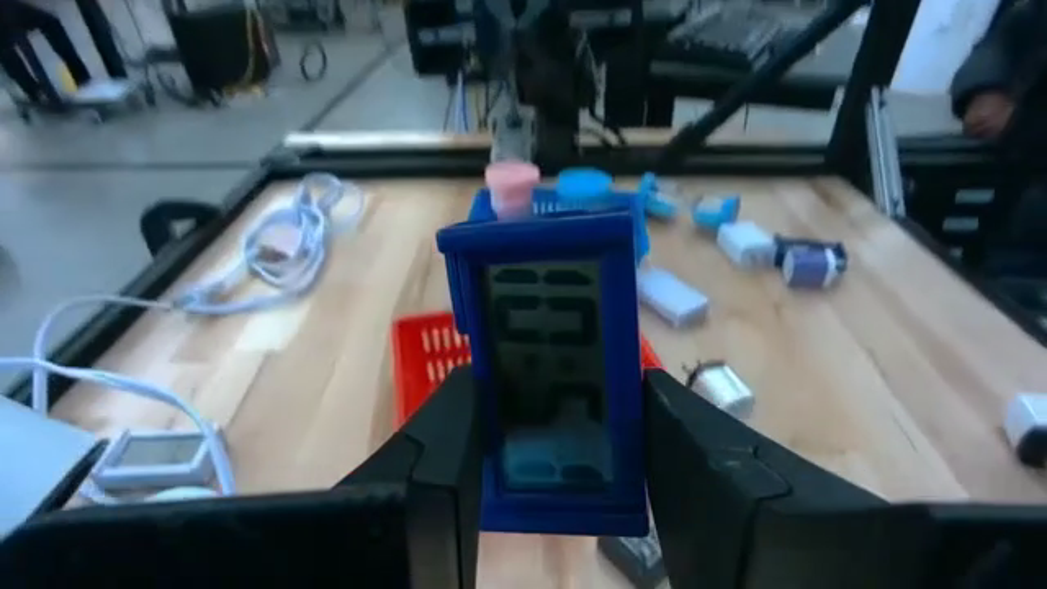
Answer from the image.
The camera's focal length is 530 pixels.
[INFO] the blue-framed block at [548, 393] maximum length: 6 cm
[INFO] the blue-framed block at [548, 393] depth (from camera): 10 cm
[INFO] the blue-framed block at [548, 393] grip opening: 3 cm
